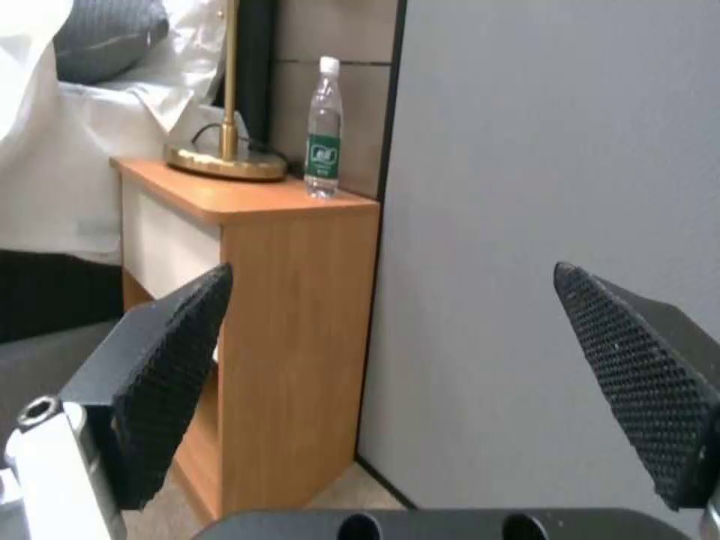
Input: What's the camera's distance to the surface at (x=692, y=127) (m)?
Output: Depth: 0.408 m.
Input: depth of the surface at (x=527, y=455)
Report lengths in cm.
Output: I'd say 56.8 cm.
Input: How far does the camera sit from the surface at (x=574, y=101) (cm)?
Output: Maybe 47.4 cm.
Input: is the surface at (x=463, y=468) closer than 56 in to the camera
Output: Yes.
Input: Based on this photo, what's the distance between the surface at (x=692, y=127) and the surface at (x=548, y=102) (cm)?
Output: ~15.3 cm
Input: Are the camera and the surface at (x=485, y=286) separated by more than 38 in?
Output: No.
